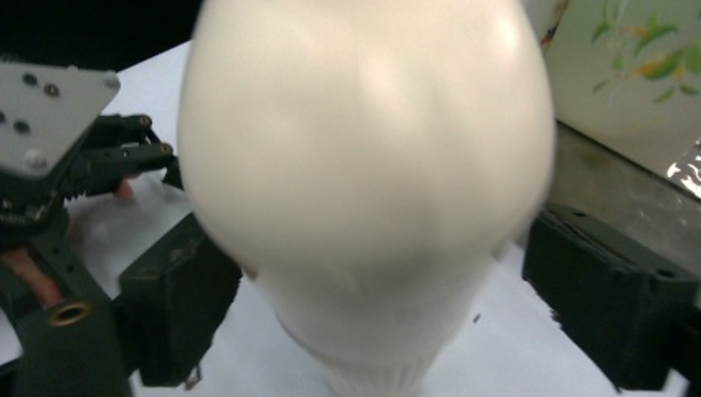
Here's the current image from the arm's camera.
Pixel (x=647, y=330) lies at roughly 61 millimeters from the camera.
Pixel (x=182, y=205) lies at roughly 257 millimeters from the camera.
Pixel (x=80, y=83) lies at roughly 152 millimeters from the camera.
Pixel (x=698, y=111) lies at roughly 139 millimeters from the camera.
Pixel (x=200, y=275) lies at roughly 75 millimeters from the camera.
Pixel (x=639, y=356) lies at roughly 62 millimeters from the camera.
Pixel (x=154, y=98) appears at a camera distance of 331 millimeters.
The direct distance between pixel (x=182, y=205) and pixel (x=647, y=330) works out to 260 millimeters.
